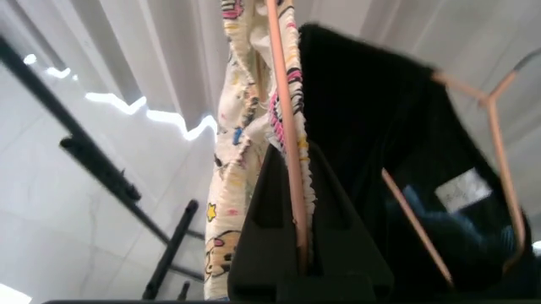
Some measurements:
- Give me the range from the camera to pixel (34, 261).
- I'd estimate 3.4 ft.
- How far back from the lens is pixel (134, 138)?
- I'd estimate 4.3 ft.
- How much more distant than pixel (181, 189) is pixel (79, 85)?
- By about 0.7 ft.
- how far apart pixel (65, 274) and pixel (109, 143)
- That's roughly 1.9 ft.
- In this photo, does pixel (109, 143) lie less than 2 ft from the point the shot was taken from? Reply YES or NO.
- NO.
